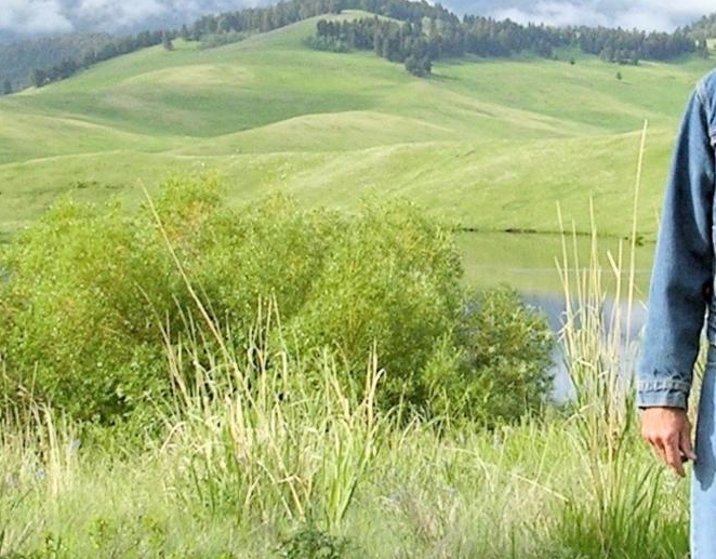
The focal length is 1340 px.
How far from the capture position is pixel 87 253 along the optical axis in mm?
15527

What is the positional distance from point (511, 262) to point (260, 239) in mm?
39287

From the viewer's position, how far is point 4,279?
19.1m

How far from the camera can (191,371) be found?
1449cm

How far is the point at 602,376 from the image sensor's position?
237 inches

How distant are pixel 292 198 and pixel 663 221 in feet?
49.4

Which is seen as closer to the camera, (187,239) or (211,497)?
(211,497)

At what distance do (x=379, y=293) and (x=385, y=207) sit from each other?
8.38 ft

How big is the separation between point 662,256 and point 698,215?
13cm

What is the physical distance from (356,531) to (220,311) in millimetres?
10568

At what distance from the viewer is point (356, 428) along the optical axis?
275 inches

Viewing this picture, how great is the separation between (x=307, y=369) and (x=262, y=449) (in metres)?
6.07

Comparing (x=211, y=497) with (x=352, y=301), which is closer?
(x=211, y=497)

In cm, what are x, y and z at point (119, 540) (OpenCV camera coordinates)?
(-88, 97, 518)

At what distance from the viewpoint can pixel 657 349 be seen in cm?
328

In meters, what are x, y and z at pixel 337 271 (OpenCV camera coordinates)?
(-0.22, -0.09, 15.38)

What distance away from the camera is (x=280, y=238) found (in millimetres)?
16473

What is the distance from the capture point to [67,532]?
5278 millimetres

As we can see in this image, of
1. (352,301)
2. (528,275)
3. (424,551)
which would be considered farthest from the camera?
(528,275)

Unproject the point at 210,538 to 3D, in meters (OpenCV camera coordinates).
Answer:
(-0.57, 1.01, 5.41)

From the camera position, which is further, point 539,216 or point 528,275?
point 539,216

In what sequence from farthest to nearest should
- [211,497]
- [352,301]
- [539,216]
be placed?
[539,216] → [352,301] → [211,497]

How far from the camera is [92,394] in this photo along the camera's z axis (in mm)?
15620
